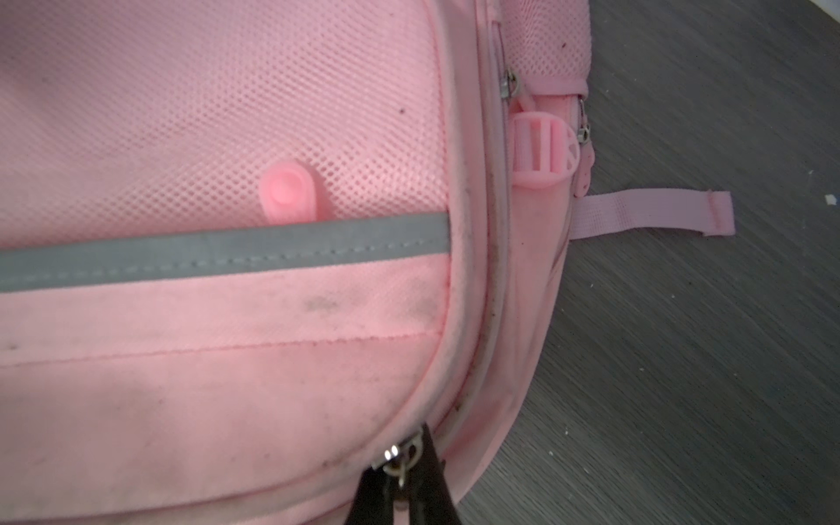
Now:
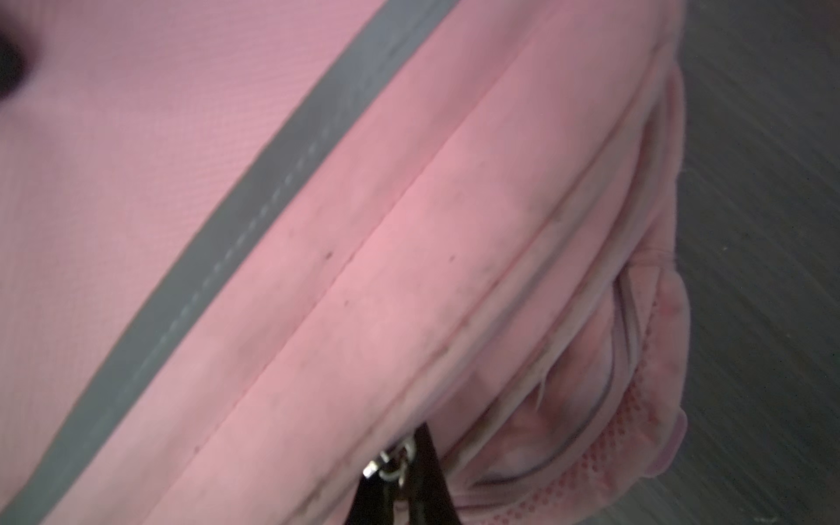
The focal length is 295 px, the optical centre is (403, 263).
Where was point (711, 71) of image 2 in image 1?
[645, 139]
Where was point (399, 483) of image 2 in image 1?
on the gripper
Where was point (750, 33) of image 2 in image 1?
[674, 105]
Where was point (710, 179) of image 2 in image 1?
[653, 234]
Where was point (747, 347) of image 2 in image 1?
[698, 388]
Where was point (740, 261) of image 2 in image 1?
[685, 308]
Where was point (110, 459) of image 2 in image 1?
out of view
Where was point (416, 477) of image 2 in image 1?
on the gripper
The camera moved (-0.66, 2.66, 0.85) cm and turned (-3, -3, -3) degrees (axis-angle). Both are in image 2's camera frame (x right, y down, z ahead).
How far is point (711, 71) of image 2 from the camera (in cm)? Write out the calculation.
In image 1: (645, 139)
Lens distortion: small, but non-square pixels can throw off triangulation
Depth by eye: about 17.1 cm
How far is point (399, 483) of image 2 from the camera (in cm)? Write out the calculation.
In image 1: it moves with the camera, so can't triangulate
Depth by eye: about 6.7 cm
